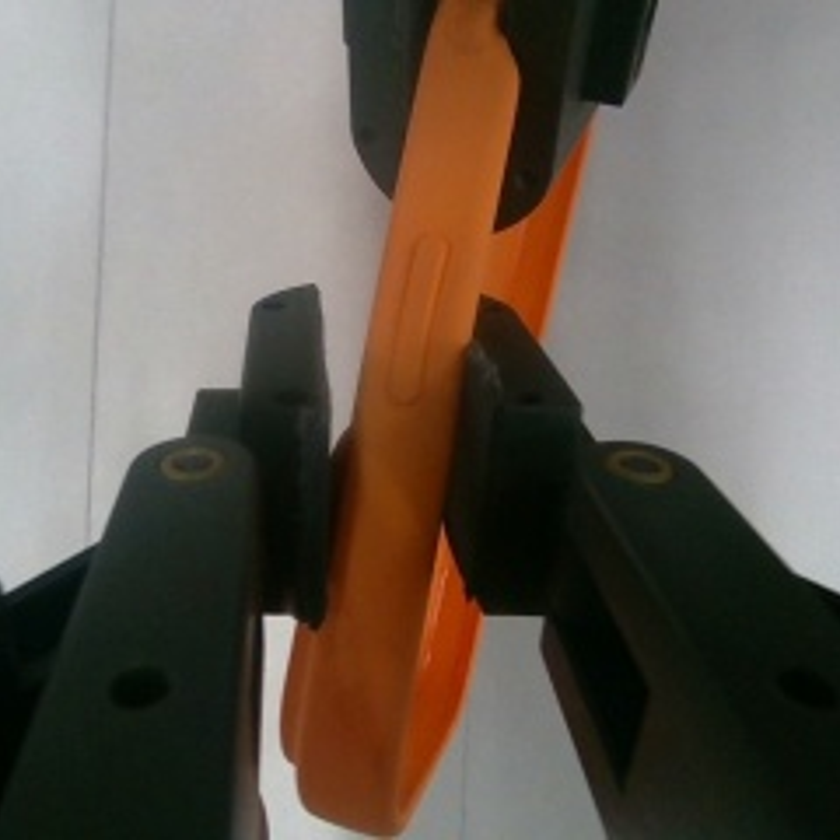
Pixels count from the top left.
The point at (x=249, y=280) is 0.0 cm above the table.
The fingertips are 7.4 cm off the table.
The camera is 18.2 cm above the table.
